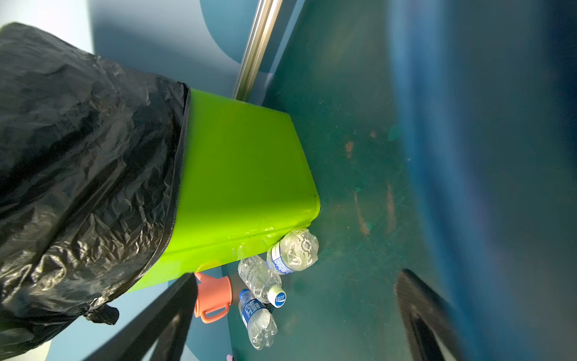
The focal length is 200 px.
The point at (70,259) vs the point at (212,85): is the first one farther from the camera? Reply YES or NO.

NO

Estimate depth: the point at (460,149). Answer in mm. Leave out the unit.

185

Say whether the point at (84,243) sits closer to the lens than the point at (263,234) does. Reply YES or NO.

YES

